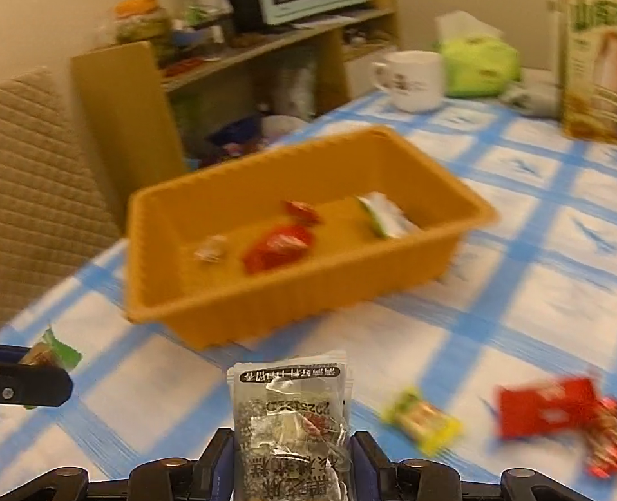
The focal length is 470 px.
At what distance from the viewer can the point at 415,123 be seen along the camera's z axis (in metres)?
0.658

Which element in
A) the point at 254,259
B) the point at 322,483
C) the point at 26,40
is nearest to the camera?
the point at 322,483

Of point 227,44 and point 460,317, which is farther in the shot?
point 227,44

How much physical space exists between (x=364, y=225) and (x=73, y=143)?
0.816m

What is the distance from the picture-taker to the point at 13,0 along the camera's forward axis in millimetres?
905

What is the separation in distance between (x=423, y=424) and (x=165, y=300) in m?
0.213

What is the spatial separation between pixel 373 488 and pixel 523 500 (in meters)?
0.035

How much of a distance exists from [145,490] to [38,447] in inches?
11.67

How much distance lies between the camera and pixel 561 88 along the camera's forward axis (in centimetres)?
55.7

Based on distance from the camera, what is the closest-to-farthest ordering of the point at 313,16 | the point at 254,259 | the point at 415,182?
1. the point at 254,259
2. the point at 415,182
3. the point at 313,16

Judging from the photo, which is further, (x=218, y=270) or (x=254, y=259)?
(x=218, y=270)

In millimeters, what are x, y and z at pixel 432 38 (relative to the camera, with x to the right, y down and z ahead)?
(390, -684, 1399)

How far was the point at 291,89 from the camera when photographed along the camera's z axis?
138.7 cm

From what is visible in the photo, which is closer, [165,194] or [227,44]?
[165,194]

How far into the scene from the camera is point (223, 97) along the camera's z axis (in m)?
1.501

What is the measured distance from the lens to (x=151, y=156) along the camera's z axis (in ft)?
3.538

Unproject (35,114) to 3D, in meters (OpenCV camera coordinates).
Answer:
(-0.585, -0.320, 0.906)

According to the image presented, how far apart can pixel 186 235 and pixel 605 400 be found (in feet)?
1.299

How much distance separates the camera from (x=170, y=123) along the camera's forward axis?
3.140ft

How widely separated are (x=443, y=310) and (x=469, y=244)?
3.60 inches

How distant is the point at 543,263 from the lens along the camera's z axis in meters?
0.376

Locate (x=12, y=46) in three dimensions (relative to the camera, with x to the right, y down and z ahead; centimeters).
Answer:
(-70.5, -53.3, 94.4)

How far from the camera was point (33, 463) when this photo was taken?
0.284 meters
